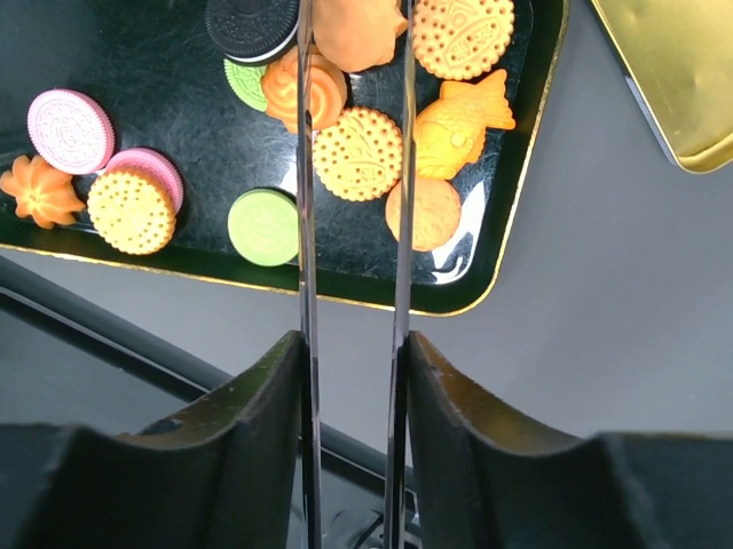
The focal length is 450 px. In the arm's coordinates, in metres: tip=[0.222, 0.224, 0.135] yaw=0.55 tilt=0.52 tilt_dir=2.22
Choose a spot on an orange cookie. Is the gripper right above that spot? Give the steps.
Orange cookie: at (357, 25)
Spot straight below the gripper: (370, 241)
Error right in the picture ≈ -0.005 m
Error up in the picture ≈ 0.106 m
Picture right, in the arm's axes = (cos(yaw), sin(yaw)) = (cos(0.55), sin(0.55)) = (0.853, 0.523)
Picture up, in the arm's axes = (-sin(yaw), cos(yaw)) = (-0.523, 0.853)
Move = error right × picture right + error up × picture up = -0.005 × (0.853, 0.523) + 0.106 × (-0.523, 0.853) = (-0.060, 0.088) m
Target = tip + move = (0.222, 0.224) + (-0.060, 0.088) = (0.162, 0.312) m
Distance to move = √((-0.060)² + 0.088²) = 0.107 m
Lined up (within 0.02 m)? 0.107 ≥ 0.02, so no
